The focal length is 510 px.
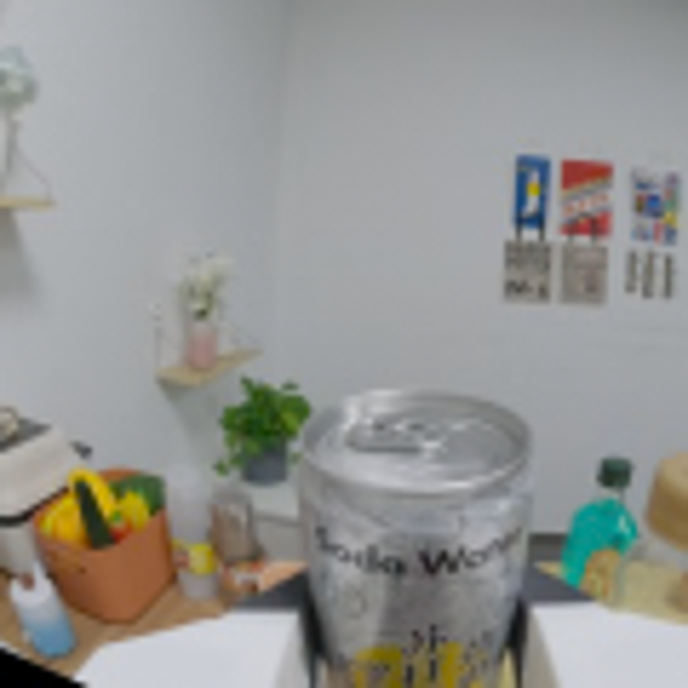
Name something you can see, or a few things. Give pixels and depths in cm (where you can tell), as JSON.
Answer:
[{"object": "teal-topped bottle", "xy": [599, 530], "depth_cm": 22.0}, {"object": "small potted plant", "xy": [266, 427], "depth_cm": 137.7}, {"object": "white appliance", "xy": [14, 461], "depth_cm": 60.8}, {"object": "soda water can", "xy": [415, 576]}, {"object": "orange basket", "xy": [117, 564], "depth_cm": 57.2}]

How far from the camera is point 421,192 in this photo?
6.037ft

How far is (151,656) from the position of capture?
0.255 feet

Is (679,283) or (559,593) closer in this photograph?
(559,593)

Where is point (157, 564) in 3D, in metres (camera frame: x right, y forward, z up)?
(-0.286, 0.663, -0.330)

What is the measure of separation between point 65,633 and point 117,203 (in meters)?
0.927

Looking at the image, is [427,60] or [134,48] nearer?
[134,48]

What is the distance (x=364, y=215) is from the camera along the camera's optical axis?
1.913 metres

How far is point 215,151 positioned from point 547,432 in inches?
63.69

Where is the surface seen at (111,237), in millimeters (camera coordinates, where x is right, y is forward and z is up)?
(-554, 1076, 242)

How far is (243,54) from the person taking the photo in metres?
1.520

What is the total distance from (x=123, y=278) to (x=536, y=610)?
121.3 centimetres

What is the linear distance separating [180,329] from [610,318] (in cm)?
153.2

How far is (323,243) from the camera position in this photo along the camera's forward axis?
1.977 meters

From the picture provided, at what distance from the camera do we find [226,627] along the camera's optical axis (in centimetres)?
9.4

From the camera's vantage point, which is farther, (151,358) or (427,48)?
(427,48)

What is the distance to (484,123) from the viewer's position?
5.663 ft

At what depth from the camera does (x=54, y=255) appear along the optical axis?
900 millimetres
